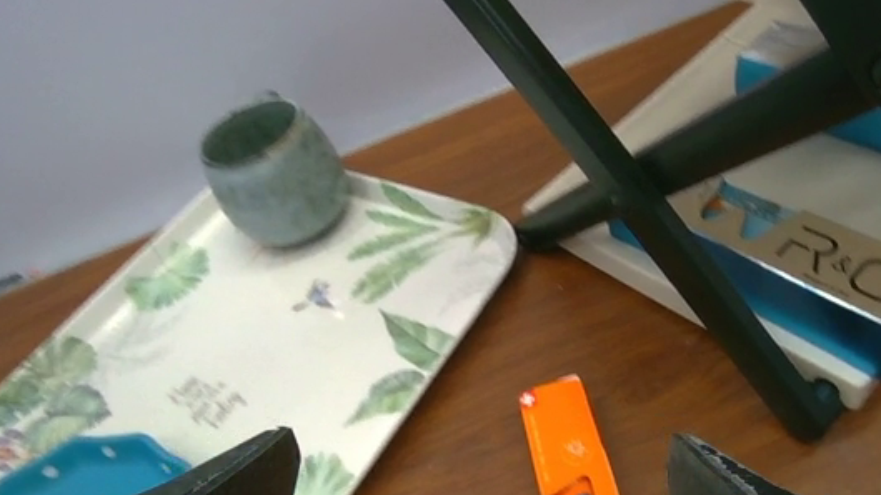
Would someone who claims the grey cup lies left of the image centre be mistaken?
no
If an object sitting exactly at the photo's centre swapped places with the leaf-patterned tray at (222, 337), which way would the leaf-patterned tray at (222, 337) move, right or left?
right
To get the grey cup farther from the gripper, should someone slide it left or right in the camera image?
left
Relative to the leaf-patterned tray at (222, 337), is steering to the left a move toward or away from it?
toward
